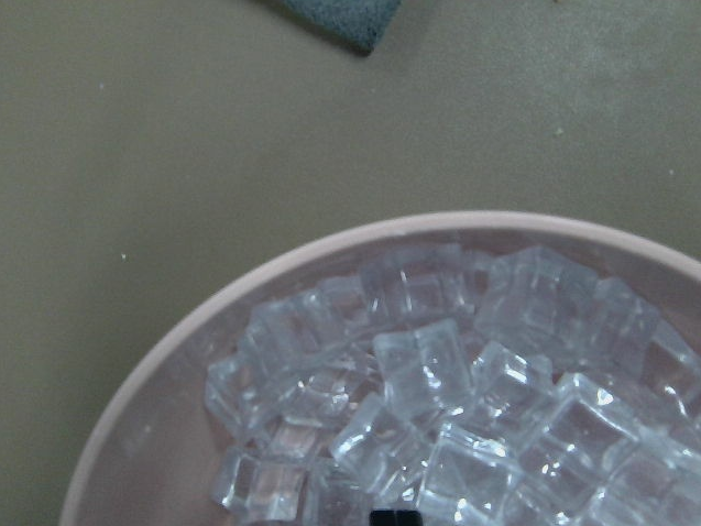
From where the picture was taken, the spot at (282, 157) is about 20.5 centimeters away.
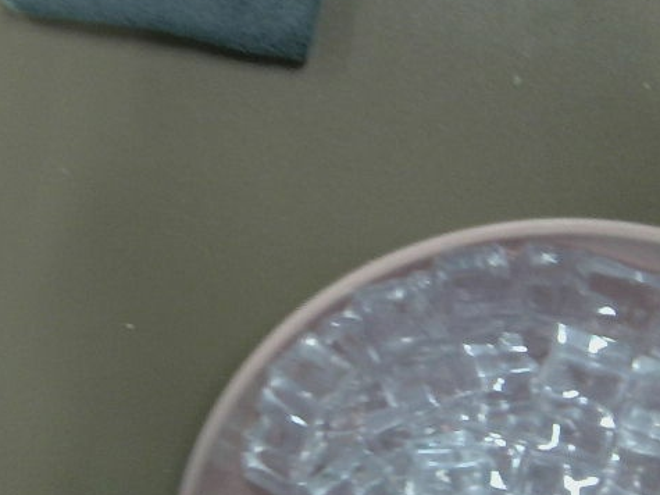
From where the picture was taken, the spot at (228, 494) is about 19.4 centimeters away.
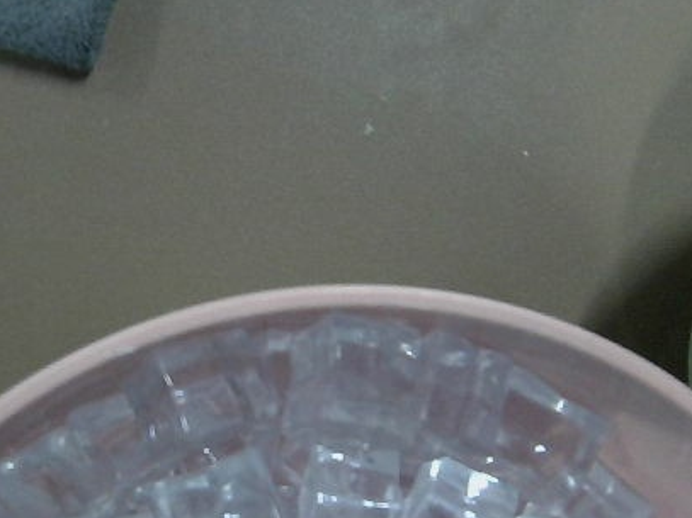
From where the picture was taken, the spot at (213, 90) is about 22.0 centimeters away.
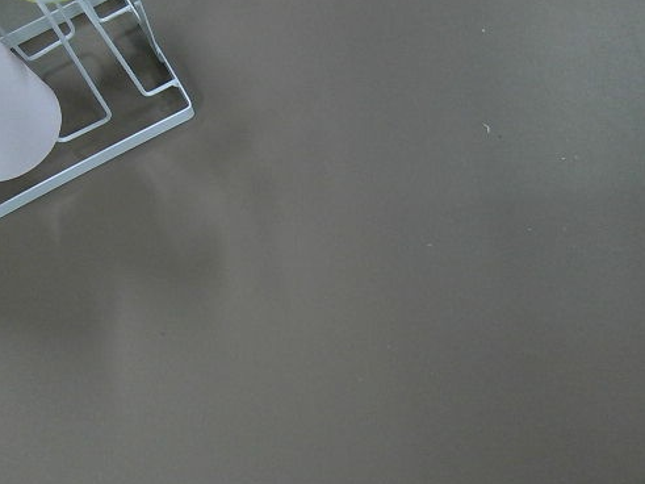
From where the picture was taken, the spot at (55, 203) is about 44.1 centimeters away.
